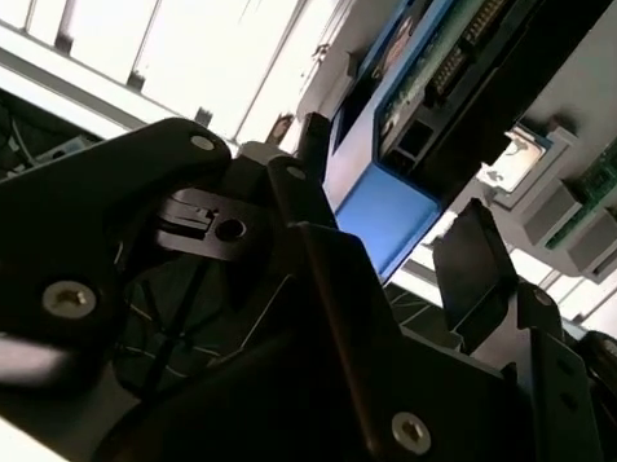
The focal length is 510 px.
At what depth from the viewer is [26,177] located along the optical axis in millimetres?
81

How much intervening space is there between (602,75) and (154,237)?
245 millimetres

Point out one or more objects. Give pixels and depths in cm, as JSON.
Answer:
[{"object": "disk", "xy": [480, 29], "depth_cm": 10.8}]

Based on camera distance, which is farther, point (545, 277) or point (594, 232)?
point (545, 277)

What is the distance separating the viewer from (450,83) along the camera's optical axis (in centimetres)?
11.4

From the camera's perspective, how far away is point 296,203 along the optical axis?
0.106 meters

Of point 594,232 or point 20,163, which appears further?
point 20,163

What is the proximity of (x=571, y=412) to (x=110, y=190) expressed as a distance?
0.084 metres

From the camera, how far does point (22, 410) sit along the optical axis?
0.209ft

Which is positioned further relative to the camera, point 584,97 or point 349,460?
point 584,97

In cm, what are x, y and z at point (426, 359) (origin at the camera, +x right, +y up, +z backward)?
(2.0, -2.2, -8.5)

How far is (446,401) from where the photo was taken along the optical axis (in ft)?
0.261

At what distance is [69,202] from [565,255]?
0.298 metres

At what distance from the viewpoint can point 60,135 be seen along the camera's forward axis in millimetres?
1226

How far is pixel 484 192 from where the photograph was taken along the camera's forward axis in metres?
0.284

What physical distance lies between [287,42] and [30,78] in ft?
0.468

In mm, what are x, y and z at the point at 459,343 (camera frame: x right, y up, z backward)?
(37, -27, -123)

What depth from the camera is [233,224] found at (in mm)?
106
